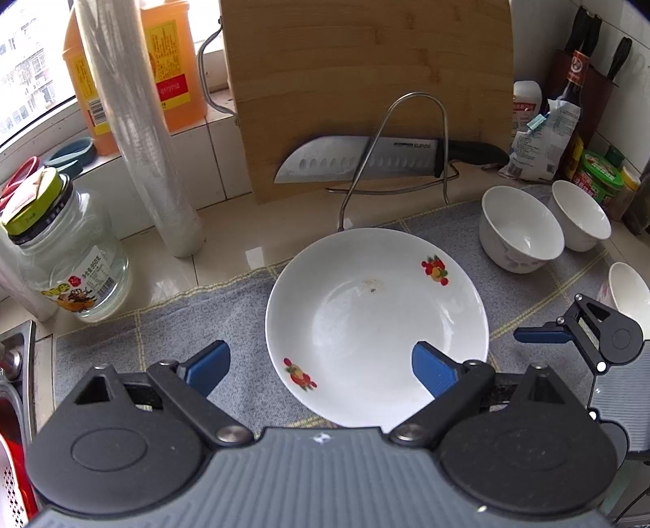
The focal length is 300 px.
Point to a grey checked cloth. Not visible? Then just say "not visible".
Answer: (162, 337)
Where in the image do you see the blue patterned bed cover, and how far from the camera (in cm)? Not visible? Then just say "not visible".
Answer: not visible
The wooden cutting board located at (365, 81) is how far from the camera? Not visible? Then just say "not visible".
Answer: 23.6 cm
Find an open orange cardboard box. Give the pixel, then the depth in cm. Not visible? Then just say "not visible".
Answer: not visible
Tell me the distance from the viewpoint to the white plate located at (375, 325). Not visible? Then just say "not visible".
Answer: 25.8 cm
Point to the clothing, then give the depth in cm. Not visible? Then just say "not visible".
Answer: not visible
